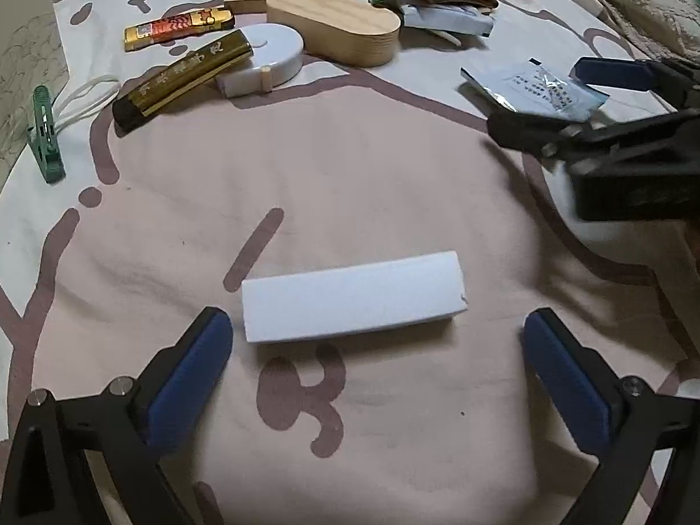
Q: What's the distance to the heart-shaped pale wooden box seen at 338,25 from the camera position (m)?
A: 0.174 metres.
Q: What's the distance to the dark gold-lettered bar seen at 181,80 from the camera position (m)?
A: 0.144 metres.
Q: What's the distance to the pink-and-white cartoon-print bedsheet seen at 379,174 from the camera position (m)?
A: 0.144 metres.
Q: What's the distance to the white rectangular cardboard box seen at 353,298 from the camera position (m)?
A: 0.096 metres.
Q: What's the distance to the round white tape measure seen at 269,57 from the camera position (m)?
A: 0.165 metres.
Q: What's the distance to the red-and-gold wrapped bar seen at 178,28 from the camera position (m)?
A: 0.181 metres.
